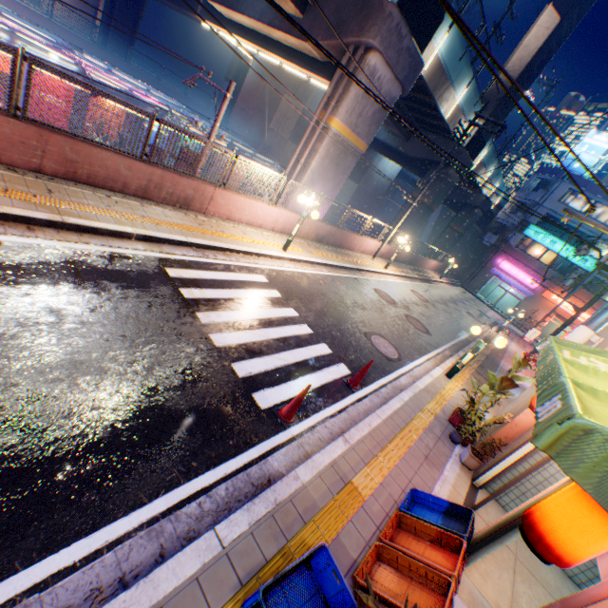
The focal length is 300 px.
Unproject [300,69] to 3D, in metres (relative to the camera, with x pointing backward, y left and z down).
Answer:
(-15.74, 0.17, -12.13)

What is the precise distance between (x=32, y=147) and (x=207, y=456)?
746 cm

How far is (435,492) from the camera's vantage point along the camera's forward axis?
5555mm

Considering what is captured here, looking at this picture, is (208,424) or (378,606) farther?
(208,424)

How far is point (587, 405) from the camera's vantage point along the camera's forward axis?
2.44 m

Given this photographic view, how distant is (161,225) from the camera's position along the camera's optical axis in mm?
8125

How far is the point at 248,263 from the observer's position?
969cm

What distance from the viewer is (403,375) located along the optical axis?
9180 millimetres

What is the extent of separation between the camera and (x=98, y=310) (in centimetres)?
504

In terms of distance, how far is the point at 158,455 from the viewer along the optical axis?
3.76m

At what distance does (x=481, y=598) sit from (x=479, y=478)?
238cm

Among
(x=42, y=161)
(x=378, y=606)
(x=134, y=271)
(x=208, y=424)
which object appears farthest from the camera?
(x=42, y=161)

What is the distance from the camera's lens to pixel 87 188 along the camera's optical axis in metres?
7.57

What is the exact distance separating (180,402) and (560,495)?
4.47 m

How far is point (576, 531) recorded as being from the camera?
2.47 metres

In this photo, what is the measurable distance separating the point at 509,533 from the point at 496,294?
140 ft

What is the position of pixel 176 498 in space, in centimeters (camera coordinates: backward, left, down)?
(-350, 147, 223)

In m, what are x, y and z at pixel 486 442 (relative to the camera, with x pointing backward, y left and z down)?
(-6.50, -3.91, 2.96)

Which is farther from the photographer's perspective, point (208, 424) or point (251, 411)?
point (251, 411)

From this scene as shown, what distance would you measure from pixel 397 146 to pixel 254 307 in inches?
927

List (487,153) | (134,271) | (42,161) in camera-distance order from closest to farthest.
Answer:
(134,271) < (42,161) < (487,153)

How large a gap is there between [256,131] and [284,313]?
27.8 metres

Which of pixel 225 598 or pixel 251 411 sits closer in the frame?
pixel 225 598
